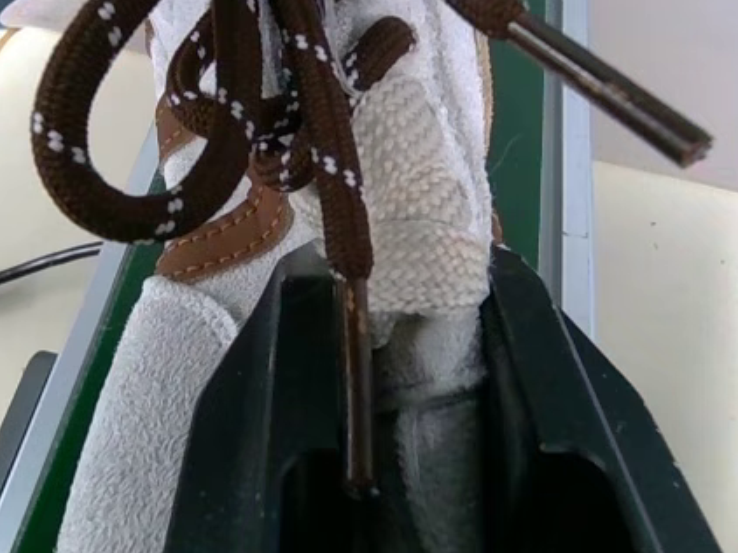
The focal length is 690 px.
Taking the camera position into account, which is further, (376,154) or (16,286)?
(16,286)

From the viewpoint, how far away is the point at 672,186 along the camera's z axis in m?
0.202

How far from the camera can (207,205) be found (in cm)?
7.3

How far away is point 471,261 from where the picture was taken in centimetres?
7.3

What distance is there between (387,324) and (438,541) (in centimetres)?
2.3

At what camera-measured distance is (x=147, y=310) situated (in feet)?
0.319

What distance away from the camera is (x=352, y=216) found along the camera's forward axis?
7.3cm

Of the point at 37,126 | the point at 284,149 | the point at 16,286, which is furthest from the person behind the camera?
the point at 16,286

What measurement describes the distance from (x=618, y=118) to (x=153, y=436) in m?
0.064

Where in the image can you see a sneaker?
(299, 153)

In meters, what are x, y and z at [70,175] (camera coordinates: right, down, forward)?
(-0.028, -0.009, 0.063)

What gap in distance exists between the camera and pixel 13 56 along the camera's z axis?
0.925ft

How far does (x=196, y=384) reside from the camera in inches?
3.48

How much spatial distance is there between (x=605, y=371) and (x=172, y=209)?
46 mm

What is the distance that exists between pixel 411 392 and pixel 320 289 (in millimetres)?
15

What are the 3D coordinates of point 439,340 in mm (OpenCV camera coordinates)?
(7, 7, 73)

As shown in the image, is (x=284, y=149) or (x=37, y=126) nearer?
(x=37, y=126)

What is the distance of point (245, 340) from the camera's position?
2.86 inches
